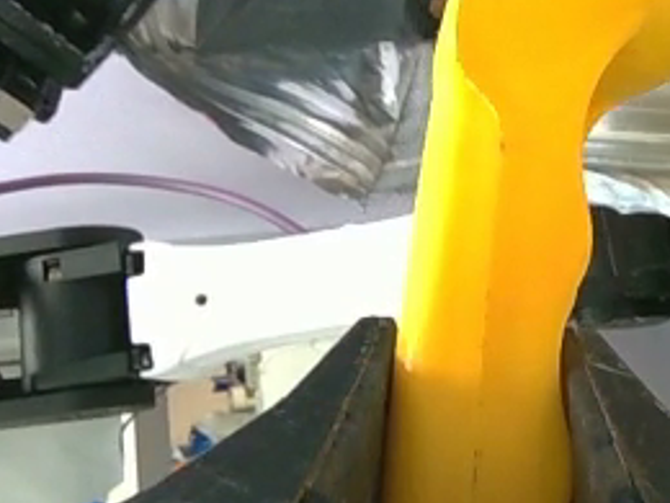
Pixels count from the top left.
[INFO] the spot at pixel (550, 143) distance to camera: 0.123 m
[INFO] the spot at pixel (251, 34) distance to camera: 0.252 m
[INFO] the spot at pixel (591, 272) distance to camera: 0.468 m
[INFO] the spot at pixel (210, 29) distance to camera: 0.253 m
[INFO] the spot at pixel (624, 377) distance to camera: 0.112 m
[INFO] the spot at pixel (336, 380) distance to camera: 0.115 m
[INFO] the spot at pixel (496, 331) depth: 0.115 m
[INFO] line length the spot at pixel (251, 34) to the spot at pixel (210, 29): 0.010 m
